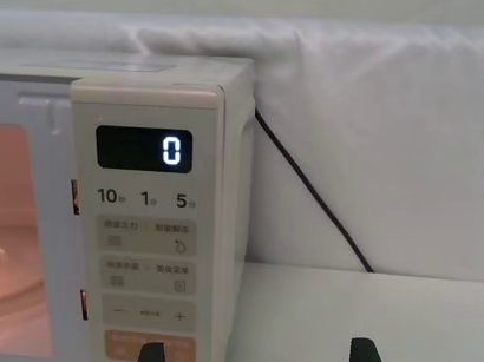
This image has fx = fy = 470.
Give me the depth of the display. 0.255 metres, roughly.
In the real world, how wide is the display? 0.024 metres
